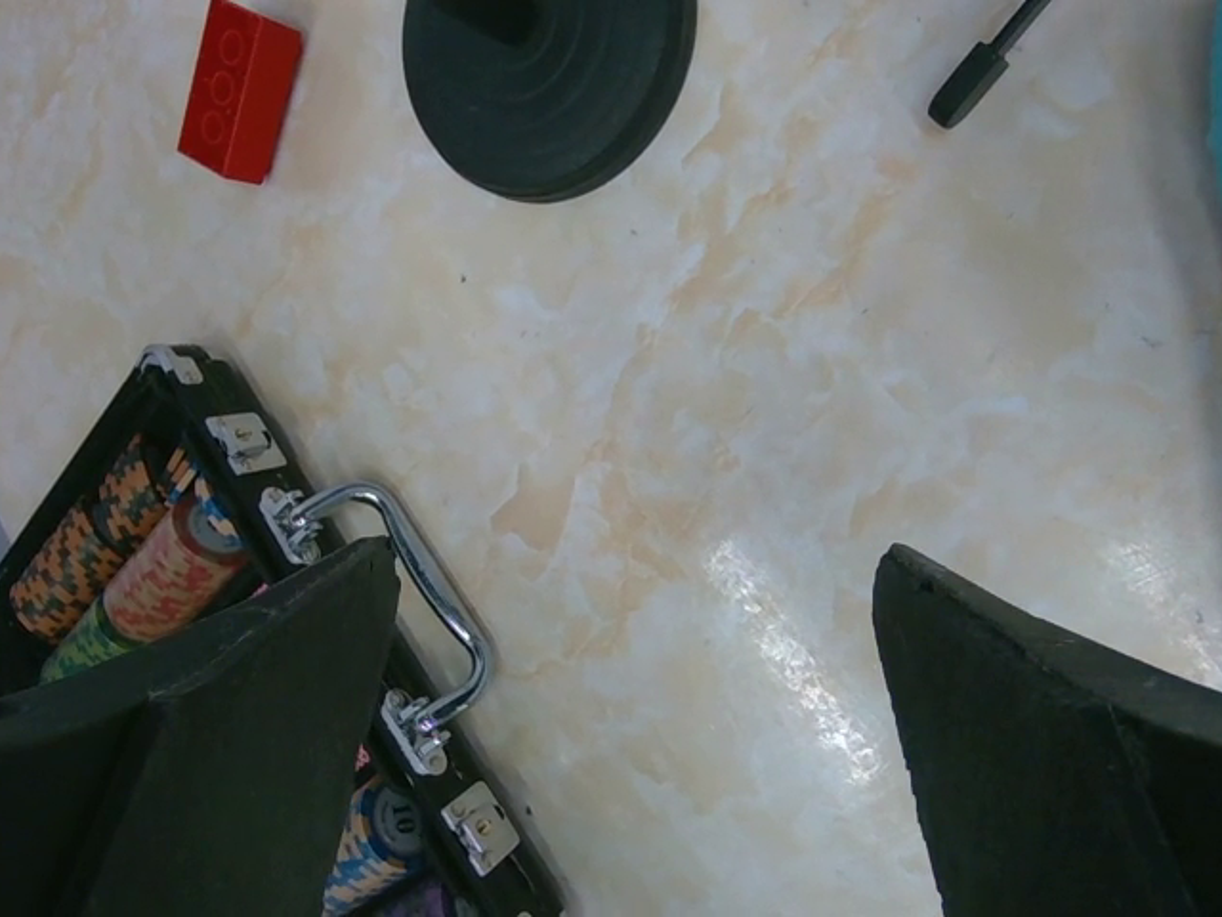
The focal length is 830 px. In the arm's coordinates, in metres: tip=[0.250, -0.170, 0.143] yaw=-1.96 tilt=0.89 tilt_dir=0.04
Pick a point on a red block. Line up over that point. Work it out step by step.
Red block: at (251, 48)
Spot straight below the gripper: (811, 488)
Offset right in the image ≈ -0.215 m
Offset up in the image ≈ 0.165 m
Image right, in the arm's axes = (cos(yaw), sin(yaw)) = (cos(-1.96), sin(-1.96)) = (-0.379, -0.925)
Image up, in the arm's axes = (-sin(yaw), cos(yaw)) = (0.925, -0.379)
Move = offset right × image right + offset up × image up = -0.215 × (-0.379, -0.925) + 0.165 × (0.925, -0.379) = (0.234, 0.136) m
Goal = tip + move = (0.250, -0.170) + (0.234, 0.136) = (0.484, -0.034) m
Length of the move = √(0.234² + 0.136²) = 0.271 m
Lined up before moving (within 0.02 m)? 0.271 ≥ 0.02, so no
